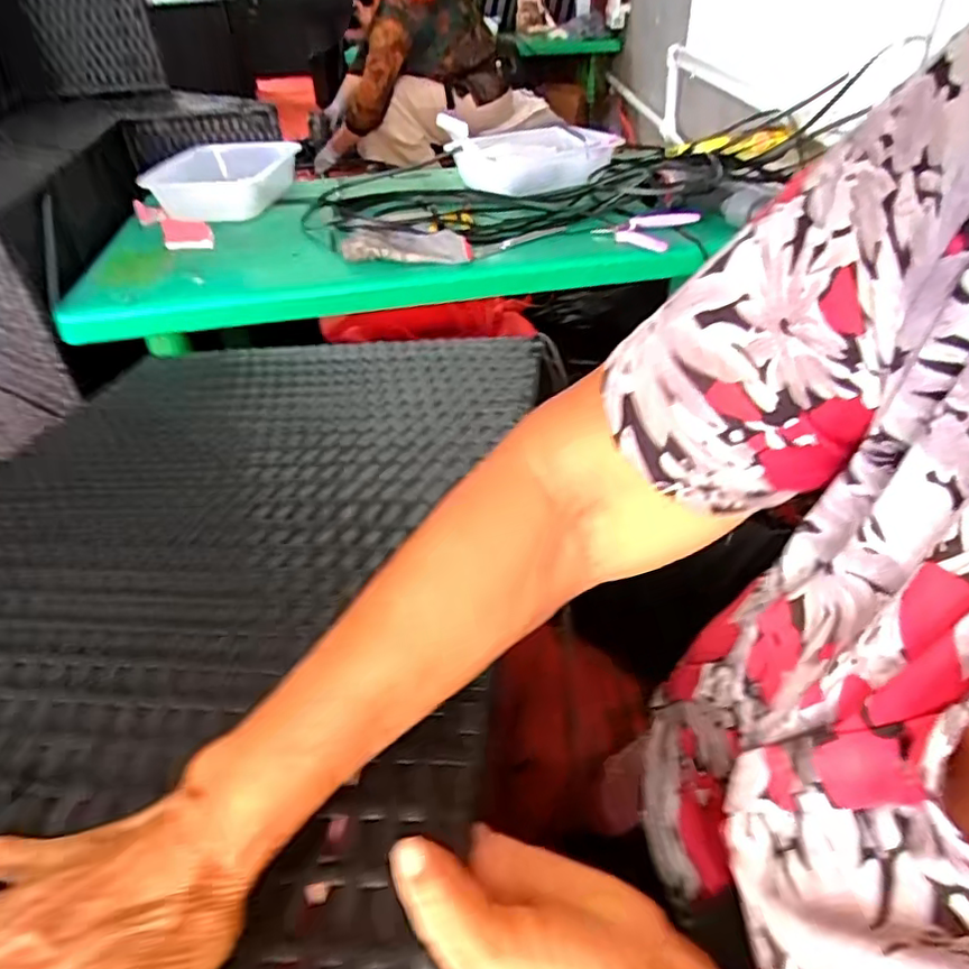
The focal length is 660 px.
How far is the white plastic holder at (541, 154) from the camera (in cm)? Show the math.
Opposite edges: (436, 124), (622, 141)
Real size ≈ 33.7 cm
Apparent size = sqrt((622 - 436)^2 + (141 - 124)^2) = 187 px
Distance from the camera = focal length * real size / apparent size = 660 * 33.7 / 187 = 118.9 cm
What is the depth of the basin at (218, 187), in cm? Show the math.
Opposite edges: (136, 184), (294, 175)
Real size ≈ 28.1 cm
Apparent size = sqrt((294 - 136)^2 + (184 - 175)^2) = 158 px
Distance from the camera = focal length * real size / apparent size = 660 * 28.1 / 158 = 117.4 cm
